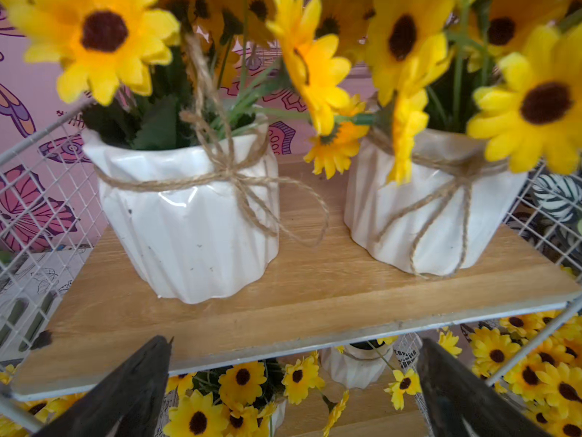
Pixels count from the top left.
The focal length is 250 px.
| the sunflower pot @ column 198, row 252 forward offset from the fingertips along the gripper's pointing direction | 2.9 cm. |
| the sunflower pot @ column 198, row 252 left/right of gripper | Left. |
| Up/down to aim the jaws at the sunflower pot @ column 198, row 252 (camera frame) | Up. |
